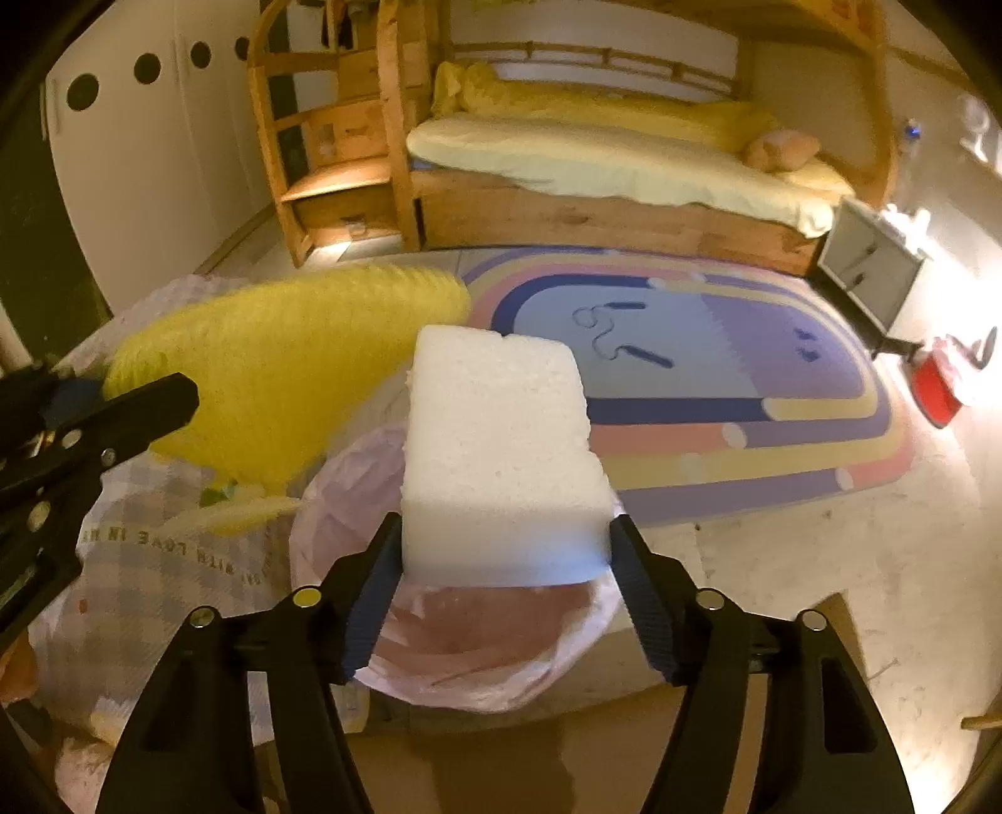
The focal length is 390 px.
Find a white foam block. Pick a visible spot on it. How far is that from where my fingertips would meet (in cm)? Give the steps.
Where the fingertips would meet: at (509, 532), depth ≈ 12.9 cm
White foam block: at (509, 498), depth ≈ 11.6 cm
Forward = object depth − fingertip depth = 11.6 − 12.9 = -1.3 cm
Right of the fingertips ≈ 0.0 cm
Down from the fingertips ≈ -1.4 cm
Total distance = √(forward² + right² + down²) = √((-1.3)² + 0.0² + (-1.4)²) = 1.9 cm
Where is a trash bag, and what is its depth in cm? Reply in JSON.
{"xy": [450, 642], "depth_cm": 32.6}
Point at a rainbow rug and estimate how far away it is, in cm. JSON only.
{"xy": [732, 394], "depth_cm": 75.0}
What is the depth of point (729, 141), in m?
1.40
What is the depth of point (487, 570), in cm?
11.1
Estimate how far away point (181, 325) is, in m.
0.10
